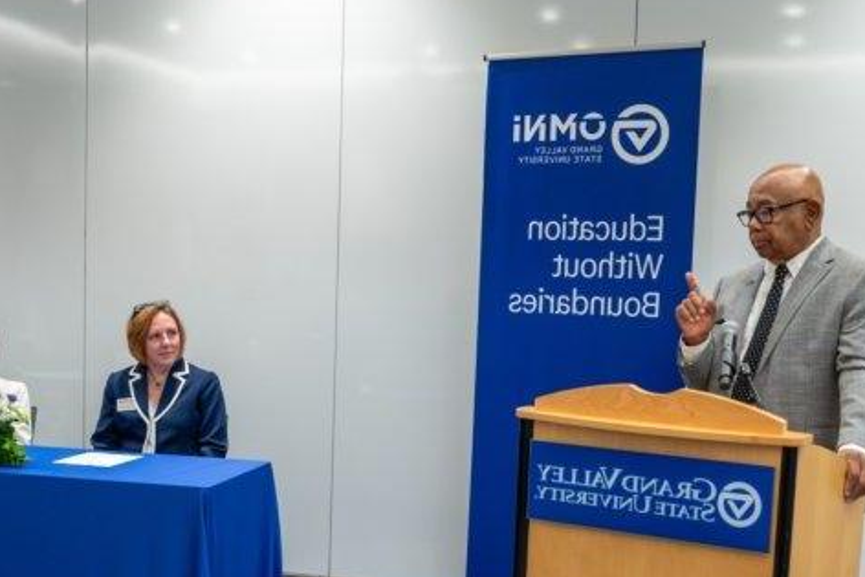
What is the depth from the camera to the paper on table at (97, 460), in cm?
416.6
